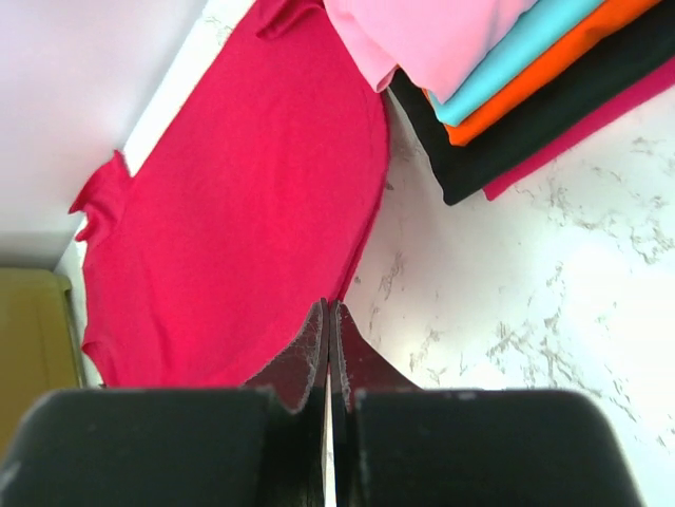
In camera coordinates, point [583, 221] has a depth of 24 cm.
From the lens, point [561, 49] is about 20 cm away.
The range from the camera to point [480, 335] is 28 cm.
